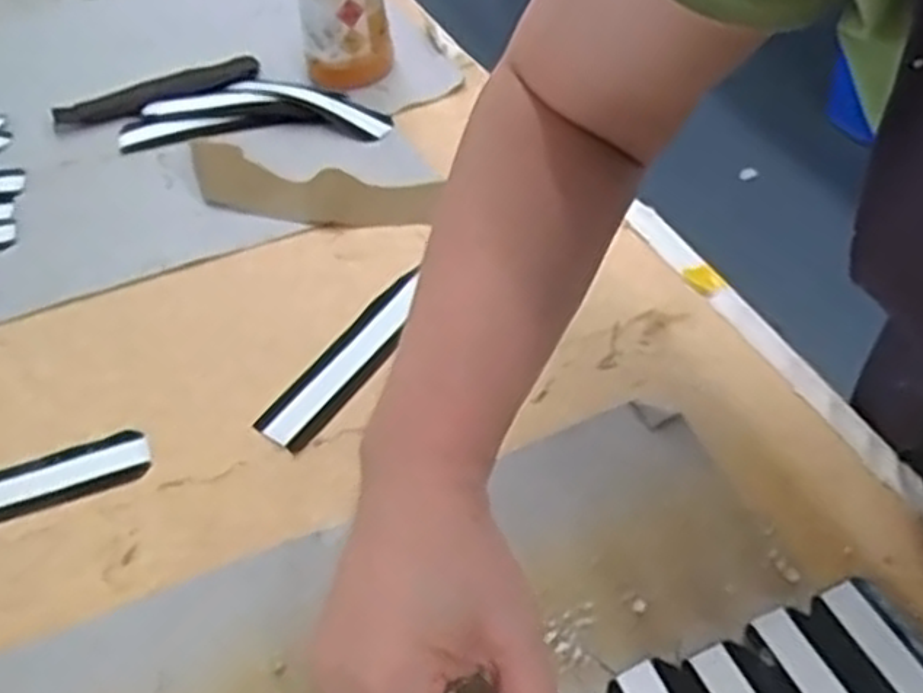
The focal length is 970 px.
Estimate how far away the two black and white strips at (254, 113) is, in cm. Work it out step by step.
Endpoints: (119, 135), (393, 123)
Real size ≈ 19.8 cm
Size in pixels = √((393 - 119)² + (135 - 123)²) = 274 px
Depth = focal length · real size / size in pixels = 970 · 19.8 / 274 = 70.1 cm
